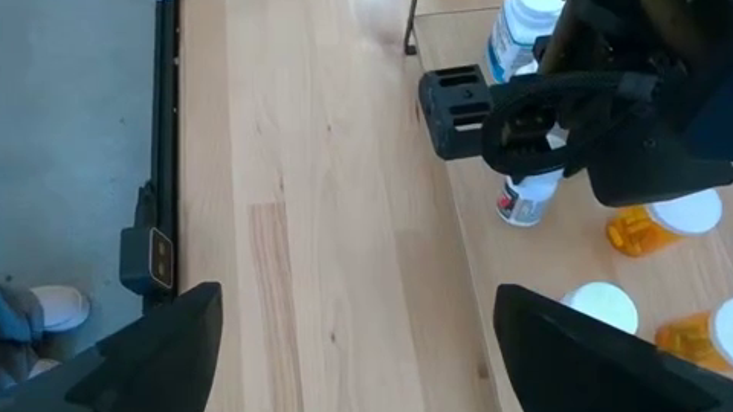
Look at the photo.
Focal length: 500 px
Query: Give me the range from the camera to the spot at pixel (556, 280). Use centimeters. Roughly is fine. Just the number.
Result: 39
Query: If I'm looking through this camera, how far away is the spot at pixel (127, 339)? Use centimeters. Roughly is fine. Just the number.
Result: 7
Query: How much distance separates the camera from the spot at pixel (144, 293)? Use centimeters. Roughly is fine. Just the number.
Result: 38
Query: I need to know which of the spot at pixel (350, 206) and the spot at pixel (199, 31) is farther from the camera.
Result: spot at pixel (199, 31)
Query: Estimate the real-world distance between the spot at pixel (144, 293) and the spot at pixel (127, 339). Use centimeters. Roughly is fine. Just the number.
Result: 35
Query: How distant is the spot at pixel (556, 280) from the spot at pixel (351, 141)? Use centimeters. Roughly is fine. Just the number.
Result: 22
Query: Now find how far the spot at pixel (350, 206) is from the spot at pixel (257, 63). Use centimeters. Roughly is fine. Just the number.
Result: 19
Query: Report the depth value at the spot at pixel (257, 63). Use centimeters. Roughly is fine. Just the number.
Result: 52
